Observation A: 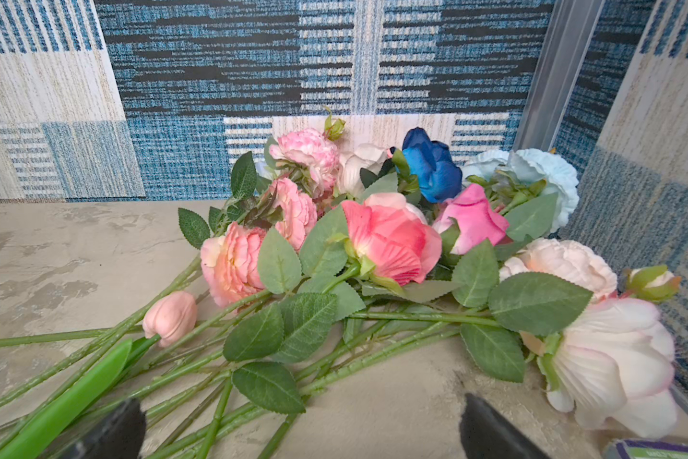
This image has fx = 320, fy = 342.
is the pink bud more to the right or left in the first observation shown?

left

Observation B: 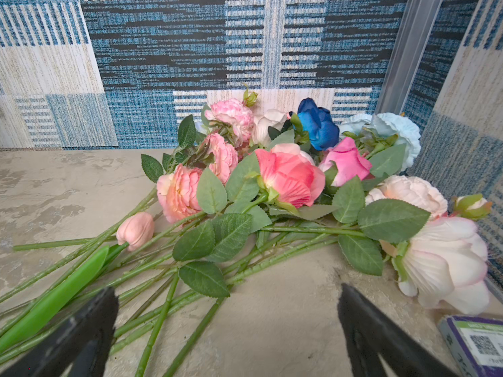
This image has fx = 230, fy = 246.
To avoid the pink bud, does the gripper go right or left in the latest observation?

right

